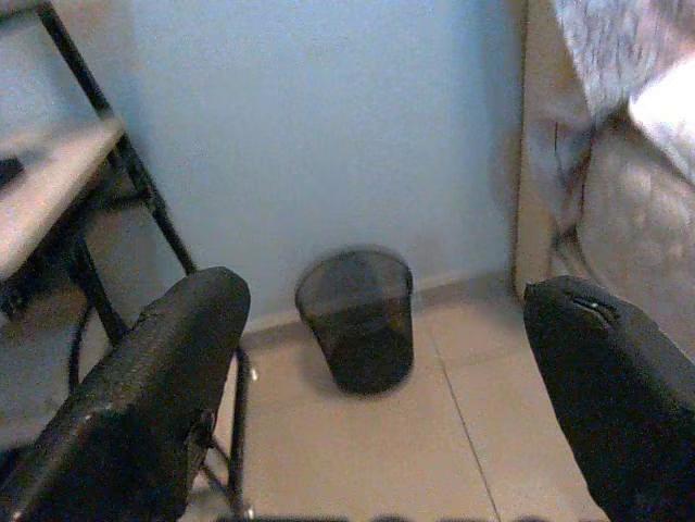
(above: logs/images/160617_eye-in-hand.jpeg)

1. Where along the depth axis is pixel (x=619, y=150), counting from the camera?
Approx. 65 cm
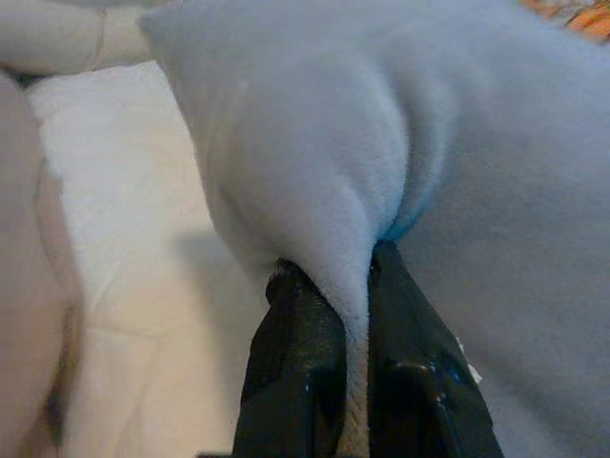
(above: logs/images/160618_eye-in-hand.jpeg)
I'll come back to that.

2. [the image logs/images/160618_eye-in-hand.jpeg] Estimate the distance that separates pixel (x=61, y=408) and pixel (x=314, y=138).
Approx. 31 cm
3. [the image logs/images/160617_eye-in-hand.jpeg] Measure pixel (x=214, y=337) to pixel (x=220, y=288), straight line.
Approx. 1 cm
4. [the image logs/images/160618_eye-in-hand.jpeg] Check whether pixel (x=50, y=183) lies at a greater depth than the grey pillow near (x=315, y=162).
Yep
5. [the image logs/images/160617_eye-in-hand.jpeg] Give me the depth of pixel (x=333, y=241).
Approx. 103 cm
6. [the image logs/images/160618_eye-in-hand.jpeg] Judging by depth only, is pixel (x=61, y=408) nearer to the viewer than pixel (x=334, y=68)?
Nope
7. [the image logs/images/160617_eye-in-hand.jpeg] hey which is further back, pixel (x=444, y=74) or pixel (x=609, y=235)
Pixel (x=444, y=74)
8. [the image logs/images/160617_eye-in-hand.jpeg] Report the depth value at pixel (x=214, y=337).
Approx. 8 cm
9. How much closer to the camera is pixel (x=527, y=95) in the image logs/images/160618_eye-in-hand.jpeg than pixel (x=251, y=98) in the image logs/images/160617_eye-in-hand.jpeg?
74 cm
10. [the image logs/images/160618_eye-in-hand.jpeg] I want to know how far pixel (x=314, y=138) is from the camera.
Approx. 8 cm
